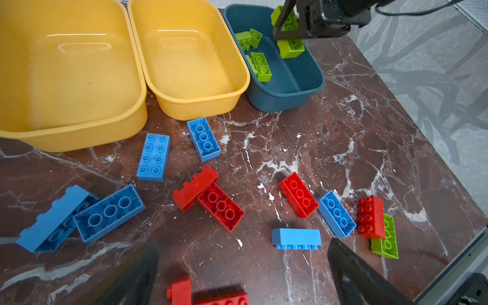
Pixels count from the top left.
Horizontally in the frame, is the hand to the right or left of the red lego at [300, 198]?
a) left
b) right
a

If the red lego at [300, 198] were picked up and set down at the blue brick at [104, 216], which way would it have moved across the image: left or right?
a) left
b) right
a

Would the blue lego at [334, 213] be close enough for the gripper fingertips to reach if they can move at most 60 cm in a straight line?
a) No
b) Yes
b

